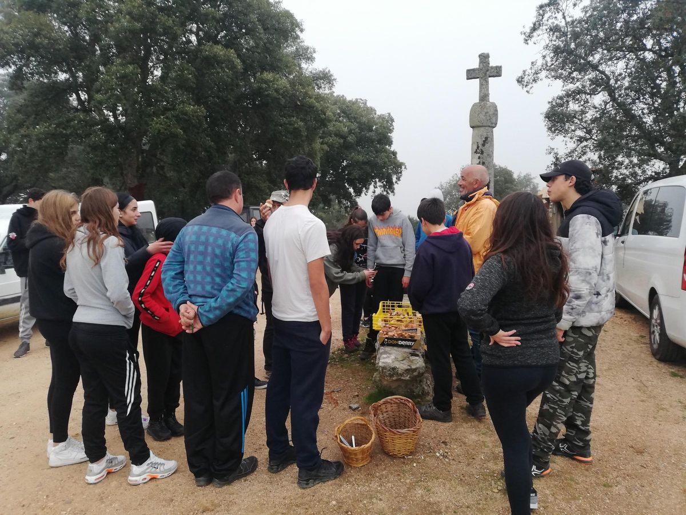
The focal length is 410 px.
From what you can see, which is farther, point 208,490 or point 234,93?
point 234,93

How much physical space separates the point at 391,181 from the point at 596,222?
2392cm

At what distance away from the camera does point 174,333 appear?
120 inches

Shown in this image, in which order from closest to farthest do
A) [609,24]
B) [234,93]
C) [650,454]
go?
[650,454]
[609,24]
[234,93]

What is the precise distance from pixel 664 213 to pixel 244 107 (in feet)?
44.9

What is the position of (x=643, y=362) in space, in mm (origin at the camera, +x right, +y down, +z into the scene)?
(3466, 1208, 4711)

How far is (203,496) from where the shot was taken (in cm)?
259

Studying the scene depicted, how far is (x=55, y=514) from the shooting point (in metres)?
2.52

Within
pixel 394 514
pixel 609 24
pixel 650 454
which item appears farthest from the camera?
pixel 609 24

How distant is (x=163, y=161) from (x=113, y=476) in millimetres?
13446

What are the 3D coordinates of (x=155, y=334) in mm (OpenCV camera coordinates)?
(-1427, 584, 3109)

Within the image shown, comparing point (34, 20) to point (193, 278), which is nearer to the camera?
point (193, 278)

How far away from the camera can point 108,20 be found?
40.3ft

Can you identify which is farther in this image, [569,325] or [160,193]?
[160,193]

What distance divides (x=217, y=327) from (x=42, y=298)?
4.46ft

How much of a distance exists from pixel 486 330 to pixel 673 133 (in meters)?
13.0

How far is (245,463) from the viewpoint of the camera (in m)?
2.83

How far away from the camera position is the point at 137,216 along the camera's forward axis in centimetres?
330

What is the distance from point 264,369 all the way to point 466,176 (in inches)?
119

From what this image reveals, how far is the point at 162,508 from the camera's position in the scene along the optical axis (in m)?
2.51

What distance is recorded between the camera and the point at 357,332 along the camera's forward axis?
5289mm

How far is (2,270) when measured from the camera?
607cm

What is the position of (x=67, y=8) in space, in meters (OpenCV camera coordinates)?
(-8.33, -7.53, 12.38)
